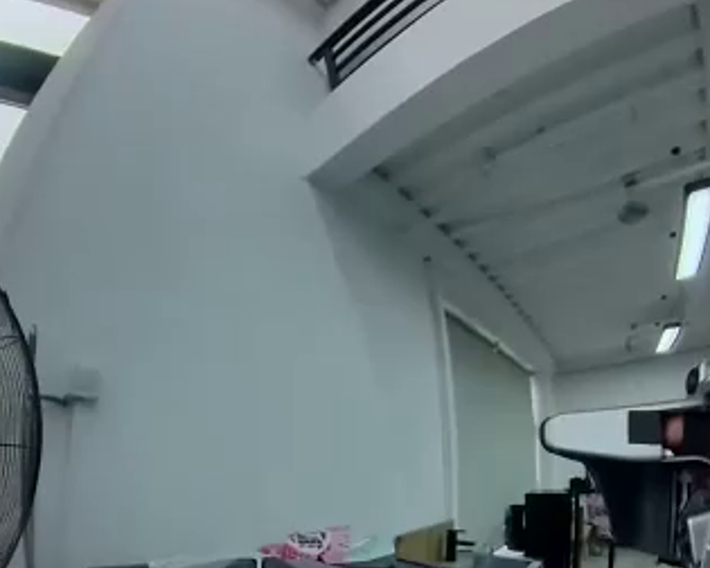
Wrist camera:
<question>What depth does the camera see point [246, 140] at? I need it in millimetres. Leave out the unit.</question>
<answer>1593</answer>
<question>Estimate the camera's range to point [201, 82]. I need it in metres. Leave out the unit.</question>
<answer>1.533</answer>
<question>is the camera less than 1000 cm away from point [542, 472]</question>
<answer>yes</answer>
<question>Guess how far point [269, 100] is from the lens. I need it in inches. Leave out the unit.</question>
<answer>74.8</answer>
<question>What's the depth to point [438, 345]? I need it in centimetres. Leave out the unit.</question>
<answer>242.3</answer>
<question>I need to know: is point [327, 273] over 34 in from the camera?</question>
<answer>yes</answer>
